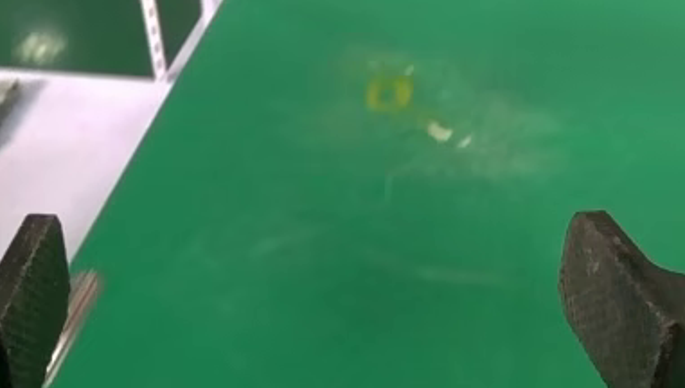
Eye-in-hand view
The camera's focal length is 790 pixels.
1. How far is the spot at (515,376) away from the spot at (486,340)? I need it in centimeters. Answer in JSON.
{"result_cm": 2.3}
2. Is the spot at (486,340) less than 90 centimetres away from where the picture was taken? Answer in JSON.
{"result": true}
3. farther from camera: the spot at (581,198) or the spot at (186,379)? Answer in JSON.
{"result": "spot at (581,198)"}
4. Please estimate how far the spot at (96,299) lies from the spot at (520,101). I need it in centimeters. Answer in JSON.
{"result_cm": 30.5}
